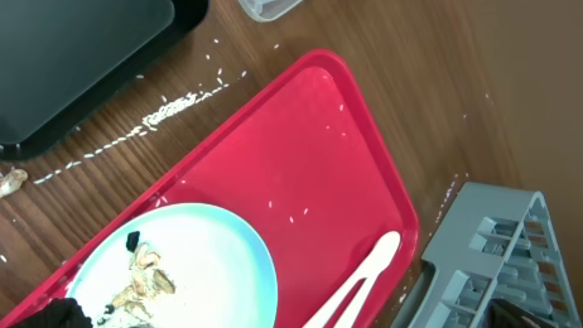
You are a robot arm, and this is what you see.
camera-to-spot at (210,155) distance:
35.0 cm
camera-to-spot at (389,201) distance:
51.0 cm
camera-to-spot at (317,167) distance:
43.0 cm
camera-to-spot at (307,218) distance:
42.3 cm
